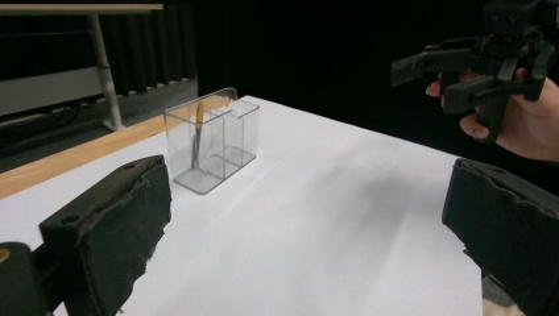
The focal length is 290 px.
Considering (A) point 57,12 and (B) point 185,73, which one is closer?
(A) point 57,12

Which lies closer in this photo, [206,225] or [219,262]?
[219,262]

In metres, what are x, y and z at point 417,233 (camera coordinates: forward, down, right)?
(0.347, 0.092, 0.168)

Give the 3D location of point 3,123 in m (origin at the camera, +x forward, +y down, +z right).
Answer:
(1.697, -0.212, -1.648)

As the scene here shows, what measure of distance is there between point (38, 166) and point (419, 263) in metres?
0.525

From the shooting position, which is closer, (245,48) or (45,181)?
(45,181)

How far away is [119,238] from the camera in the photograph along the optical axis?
0.214 feet

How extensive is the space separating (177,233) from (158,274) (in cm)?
5.2

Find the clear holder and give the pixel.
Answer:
[210, 141]

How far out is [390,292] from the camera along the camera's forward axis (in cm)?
27.5

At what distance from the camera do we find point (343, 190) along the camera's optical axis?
41.0 centimetres

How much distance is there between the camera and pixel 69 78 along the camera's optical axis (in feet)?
4.840

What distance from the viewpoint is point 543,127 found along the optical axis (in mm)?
291

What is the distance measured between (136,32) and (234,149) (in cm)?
220.9

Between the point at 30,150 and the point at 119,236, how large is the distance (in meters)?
1.948

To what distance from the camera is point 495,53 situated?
27.9cm

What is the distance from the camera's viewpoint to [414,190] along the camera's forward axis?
1.397 feet

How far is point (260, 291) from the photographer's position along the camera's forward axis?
0.263m
